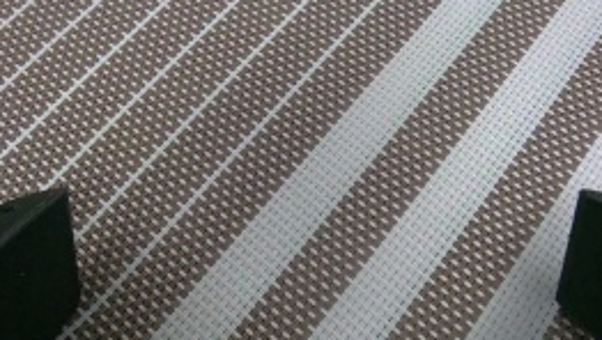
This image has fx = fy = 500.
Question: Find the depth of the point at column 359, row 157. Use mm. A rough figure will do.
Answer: around 109 millimeters

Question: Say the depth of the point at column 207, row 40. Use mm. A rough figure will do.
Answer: around 118 millimeters

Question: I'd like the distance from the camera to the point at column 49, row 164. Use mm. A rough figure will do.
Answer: around 106 millimeters

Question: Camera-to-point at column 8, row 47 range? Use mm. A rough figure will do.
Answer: around 116 millimeters

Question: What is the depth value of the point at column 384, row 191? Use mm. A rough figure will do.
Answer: around 107 millimeters

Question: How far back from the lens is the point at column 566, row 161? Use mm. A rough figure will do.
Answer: around 111 millimeters

